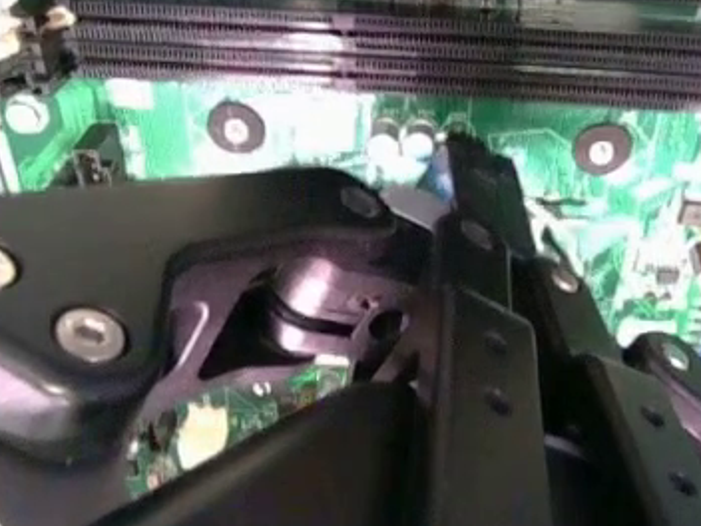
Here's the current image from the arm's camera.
I want to know how far point <576, 76> is from the camera. Roughly is fine. -> Around 14cm
I want to know how far point <536, 405> is from the camera. Roughly is fine. -> Around 8cm
I want to know how far point <369, 218> is from the camera. Roughly is fine. -> Around 11cm
I want to know how far point <560, 441> is from the camera. Roughly is fine. -> Around 9cm
I want to know how far point <494, 353> is from the camera. Roughly is fine. -> Around 9cm
